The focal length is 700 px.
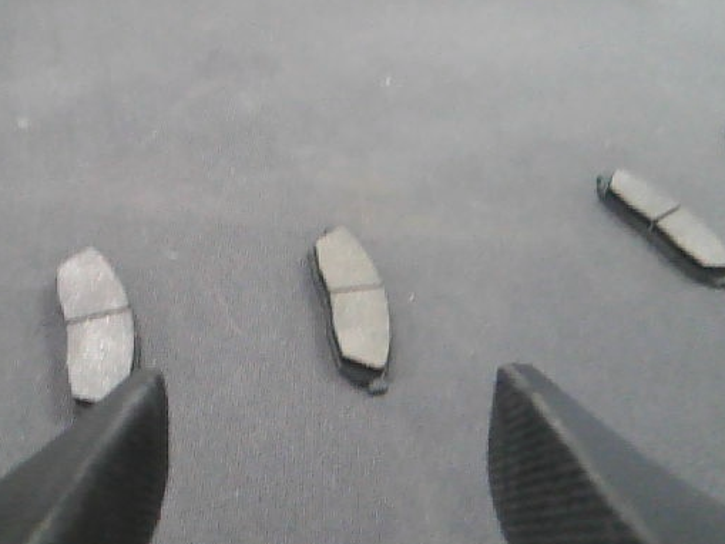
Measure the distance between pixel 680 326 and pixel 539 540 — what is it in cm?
38.3

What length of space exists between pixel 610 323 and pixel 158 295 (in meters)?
0.27

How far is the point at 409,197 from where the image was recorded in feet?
1.59

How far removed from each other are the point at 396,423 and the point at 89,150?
0.28 m

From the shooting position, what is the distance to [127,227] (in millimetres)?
427

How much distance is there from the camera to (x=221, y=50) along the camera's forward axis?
56.8 cm

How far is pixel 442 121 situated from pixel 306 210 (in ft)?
0.50

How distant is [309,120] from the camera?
523mm

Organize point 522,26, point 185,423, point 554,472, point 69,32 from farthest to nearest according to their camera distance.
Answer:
1. point 522,26
2. point 69,32
3. point 185,423
4. point 554,472

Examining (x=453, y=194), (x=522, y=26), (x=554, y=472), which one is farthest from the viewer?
(x=522, y=26)

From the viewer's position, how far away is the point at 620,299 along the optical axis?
452mm

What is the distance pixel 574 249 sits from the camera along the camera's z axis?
0.47 meters

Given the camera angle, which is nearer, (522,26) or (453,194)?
(453,194)

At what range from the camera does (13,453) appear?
12.91 inches

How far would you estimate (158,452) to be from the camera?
11.4cm

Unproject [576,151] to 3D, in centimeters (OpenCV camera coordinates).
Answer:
(16.4, -9.3, 54.6)

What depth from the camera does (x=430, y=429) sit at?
37.2cm

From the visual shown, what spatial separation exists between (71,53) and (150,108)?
0.308 feet

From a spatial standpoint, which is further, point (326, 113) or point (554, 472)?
point (326, 113)

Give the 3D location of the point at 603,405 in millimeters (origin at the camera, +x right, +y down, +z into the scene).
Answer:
(132, 73, 398)

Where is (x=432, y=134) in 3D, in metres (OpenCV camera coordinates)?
(0.053, -0.105, 0.535)

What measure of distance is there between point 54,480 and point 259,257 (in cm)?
34.7

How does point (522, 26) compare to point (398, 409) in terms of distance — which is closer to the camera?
point (398, 409)
